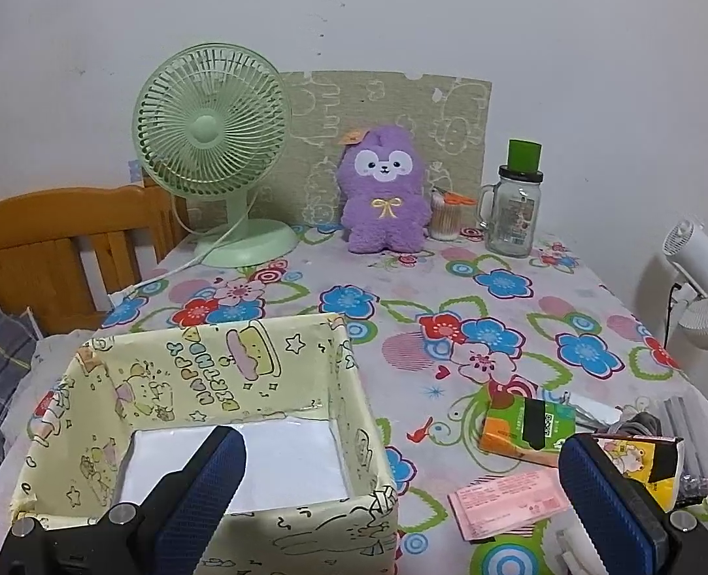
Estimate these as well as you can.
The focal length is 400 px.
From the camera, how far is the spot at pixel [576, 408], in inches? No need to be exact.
It's 11 inches away.
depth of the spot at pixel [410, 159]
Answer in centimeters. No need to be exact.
I'd say 63 centimeters.
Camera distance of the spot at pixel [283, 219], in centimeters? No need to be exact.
Looks like 75 centimeters.
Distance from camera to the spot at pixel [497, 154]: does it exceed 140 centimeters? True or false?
false
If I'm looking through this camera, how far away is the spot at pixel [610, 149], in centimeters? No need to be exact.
Close to 66 centimeters.
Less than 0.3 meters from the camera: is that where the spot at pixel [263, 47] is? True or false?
false
